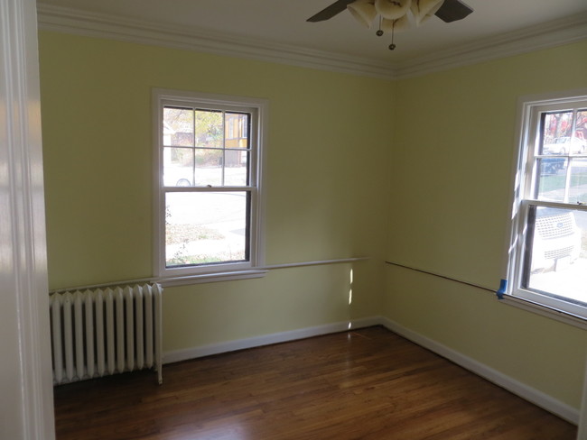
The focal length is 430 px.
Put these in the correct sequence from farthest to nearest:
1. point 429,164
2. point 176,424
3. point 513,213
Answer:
1. point 429,164
2. point 513,213
3. point 176,424

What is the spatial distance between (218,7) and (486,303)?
297cm

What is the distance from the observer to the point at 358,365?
11.8 feet

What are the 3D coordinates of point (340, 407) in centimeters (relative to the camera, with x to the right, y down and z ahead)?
(32, 131, 298)

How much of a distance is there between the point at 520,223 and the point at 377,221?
1.42m

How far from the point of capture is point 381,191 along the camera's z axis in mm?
4344

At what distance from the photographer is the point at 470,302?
3568 millimetres

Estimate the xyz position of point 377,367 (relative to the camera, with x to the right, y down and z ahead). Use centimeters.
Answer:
(70, 124, 359)

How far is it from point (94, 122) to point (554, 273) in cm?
349

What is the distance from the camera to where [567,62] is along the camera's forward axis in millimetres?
2859

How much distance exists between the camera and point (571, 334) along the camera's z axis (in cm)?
290

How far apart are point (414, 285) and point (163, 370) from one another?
2.40 metres

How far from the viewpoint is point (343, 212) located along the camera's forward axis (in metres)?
4.15

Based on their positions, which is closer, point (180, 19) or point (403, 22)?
point (403, 22)

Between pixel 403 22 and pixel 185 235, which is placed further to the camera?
pixel 185 235

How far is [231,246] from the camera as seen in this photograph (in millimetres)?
3760

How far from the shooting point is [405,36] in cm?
327

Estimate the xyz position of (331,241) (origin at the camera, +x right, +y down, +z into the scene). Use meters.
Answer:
(0.37, 0.21, 4.13)

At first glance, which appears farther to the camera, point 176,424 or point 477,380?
point 477,380

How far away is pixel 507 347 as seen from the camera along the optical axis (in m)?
3.30

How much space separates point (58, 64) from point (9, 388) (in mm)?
3027

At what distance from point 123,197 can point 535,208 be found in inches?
121

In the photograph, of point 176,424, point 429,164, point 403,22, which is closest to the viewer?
point 403,22
